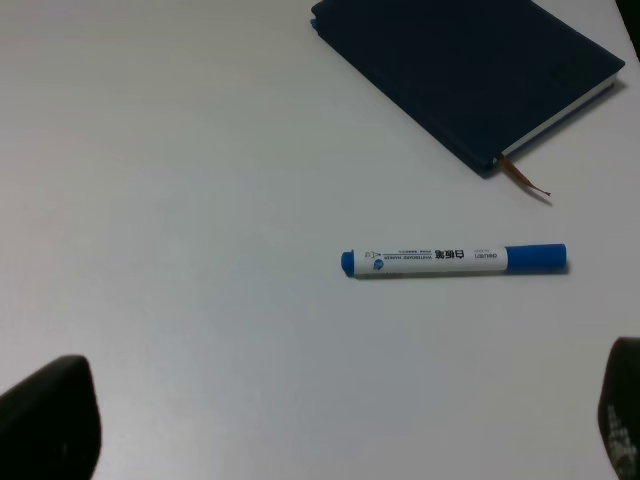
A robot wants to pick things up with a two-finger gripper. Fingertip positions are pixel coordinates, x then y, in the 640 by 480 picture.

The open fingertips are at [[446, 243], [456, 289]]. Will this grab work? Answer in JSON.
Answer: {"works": true}

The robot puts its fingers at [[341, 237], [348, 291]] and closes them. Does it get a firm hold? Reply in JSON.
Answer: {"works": false, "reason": "off_balance"}

